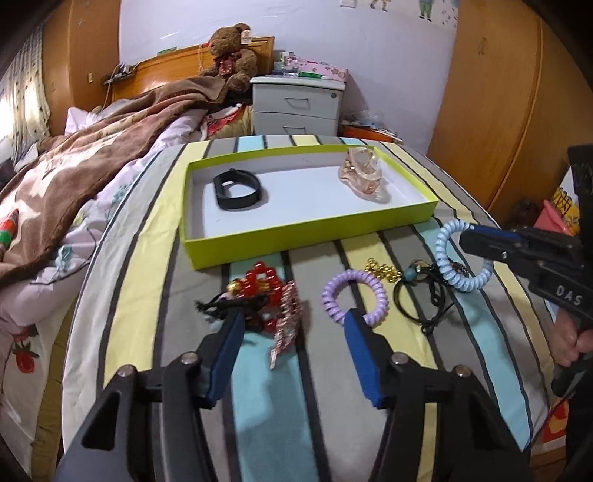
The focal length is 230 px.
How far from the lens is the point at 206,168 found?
0.26 meters

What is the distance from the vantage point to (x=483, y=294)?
0.596 ft

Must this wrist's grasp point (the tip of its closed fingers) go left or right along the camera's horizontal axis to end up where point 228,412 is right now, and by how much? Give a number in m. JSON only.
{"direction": "left", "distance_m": 0.040}

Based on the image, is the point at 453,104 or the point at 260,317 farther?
the point at 453,104

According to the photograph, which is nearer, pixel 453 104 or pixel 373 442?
pixel 373 442

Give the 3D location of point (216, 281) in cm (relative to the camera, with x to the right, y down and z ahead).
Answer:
(-6.3, 2.1, 17.7)

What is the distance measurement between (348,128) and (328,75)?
327 mm

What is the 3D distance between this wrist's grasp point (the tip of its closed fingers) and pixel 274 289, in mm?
35

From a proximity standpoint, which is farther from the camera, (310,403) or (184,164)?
(184,164)

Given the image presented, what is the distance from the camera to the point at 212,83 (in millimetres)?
825

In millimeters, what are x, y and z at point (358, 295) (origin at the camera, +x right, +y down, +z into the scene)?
(52, 33, 178)

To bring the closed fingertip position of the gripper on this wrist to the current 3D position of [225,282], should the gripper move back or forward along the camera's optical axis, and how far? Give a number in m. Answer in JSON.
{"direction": "forward", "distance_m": 0.047}

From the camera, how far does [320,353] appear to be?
0.14 metres

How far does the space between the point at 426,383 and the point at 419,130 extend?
1.56 meters

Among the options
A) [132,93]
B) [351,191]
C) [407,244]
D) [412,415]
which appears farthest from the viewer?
[132,93]

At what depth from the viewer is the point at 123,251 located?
186mm

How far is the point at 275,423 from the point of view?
11.0cm

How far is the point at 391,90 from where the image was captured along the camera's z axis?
100.1 centimetres

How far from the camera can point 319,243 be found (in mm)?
210

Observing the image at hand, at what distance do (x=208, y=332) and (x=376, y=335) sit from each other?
0.11 meters

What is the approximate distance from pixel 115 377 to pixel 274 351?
0.326 ft

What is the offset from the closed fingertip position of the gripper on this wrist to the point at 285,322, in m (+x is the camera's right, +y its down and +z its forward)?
(-0.005, 0.007, 0.008)

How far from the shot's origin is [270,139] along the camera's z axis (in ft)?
1.28

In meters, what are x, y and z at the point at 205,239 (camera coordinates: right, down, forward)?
(-0.065, -0.012, 0.161)

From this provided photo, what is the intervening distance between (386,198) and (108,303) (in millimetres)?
329

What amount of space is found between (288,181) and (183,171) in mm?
164

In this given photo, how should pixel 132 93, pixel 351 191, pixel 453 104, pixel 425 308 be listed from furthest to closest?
pixel 132 93
pixel 453 104
pixel 351 191
pixel 425 308
